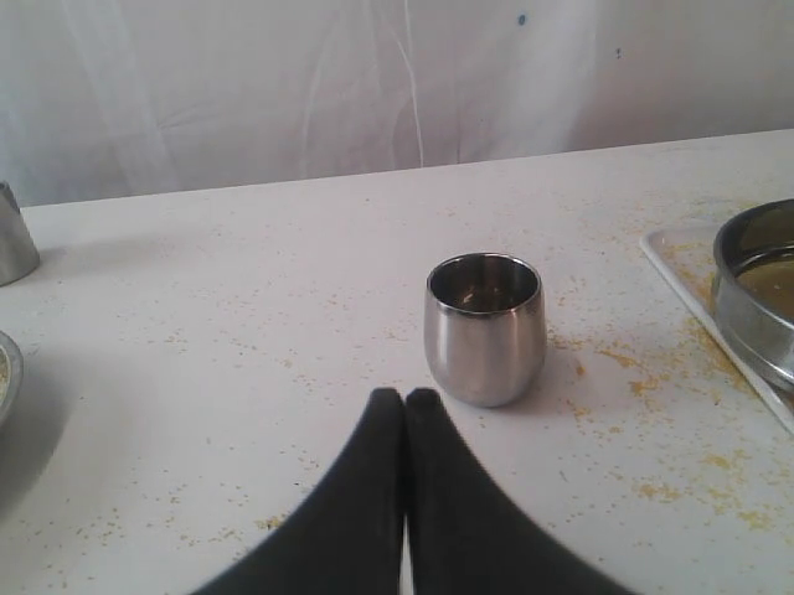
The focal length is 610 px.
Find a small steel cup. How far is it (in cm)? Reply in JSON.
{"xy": [483, 329], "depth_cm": 33.4}
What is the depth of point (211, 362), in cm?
42.8
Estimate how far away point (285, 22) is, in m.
0.71
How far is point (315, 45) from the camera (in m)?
0.72
